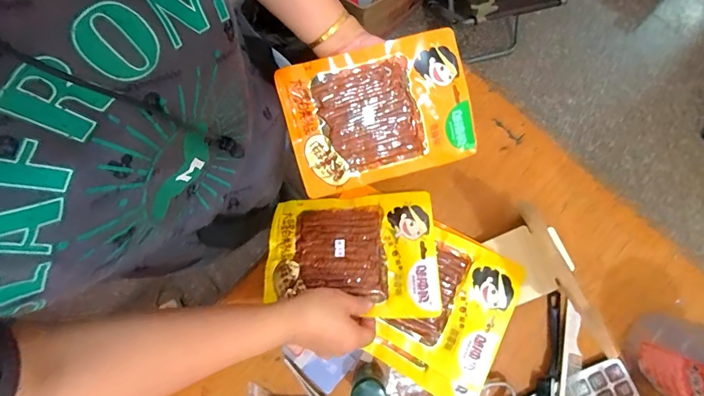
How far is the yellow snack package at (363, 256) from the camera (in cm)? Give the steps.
Edge pixels: (267, 255), (436, 255)
Physical size: about 22.0 cm
Size in pixels = 436 - 267 = 169 px
Focal length: about 400 px
Distance from the camera = focal length * physical size / size in pixels = 400 * 22.0 / 169 = 52.1 cm
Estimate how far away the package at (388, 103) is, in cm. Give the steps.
Edge pixels: (288, 136), (468, 87)
Physical size: about 22.3 cm
Size in pixels = sqrt((468 - 288)^2 + (136 - 87)^2) = 187 px
Distance from the camera = focal length * physical size / size in pixels = 400 * 22.3 / 187 = 47.7 cm
